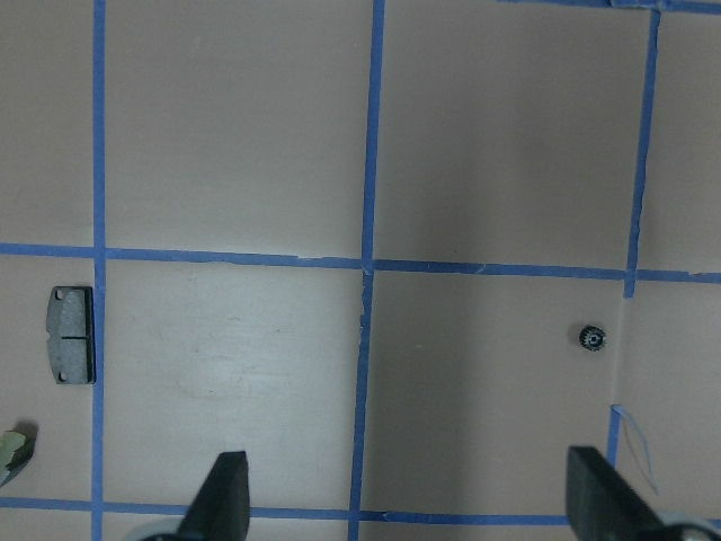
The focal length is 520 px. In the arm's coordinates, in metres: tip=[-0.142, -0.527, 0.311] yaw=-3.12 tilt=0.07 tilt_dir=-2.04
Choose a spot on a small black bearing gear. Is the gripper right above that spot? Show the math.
Small black bearing gear: pixel (592, 337)
Where the gripper would land: (368, 318)
Gap right in the picture ~ 0.204 m
Gap up in the picture ~ -0.021 m
Picture right, in the arm's axes = (cos(yaw), sin(yaw)) = (cos(-3.12), sin(-3.12)) = (-1.000, -0.022)
Picture up, in the arm's axes = (-sin(yaw), cos(yaw)) = (0.022, -1.000)
Move = gap right * picture right + gap up * picture up = 0.204 * (-1.000, -0.022) + (-0.021) * (0.022, -1.000) = (-0.204, 0.017) m
Goal = tip + move = (-0.142, -0.527) + (-0.204, 0.017) = (-0.346, -0.510) m
Length of the move = sqrt((-0.204)**2 + 0.017**2) = 0.205 m
Lined up (within 0.02 m)? 0.205 >= 0.02, so no
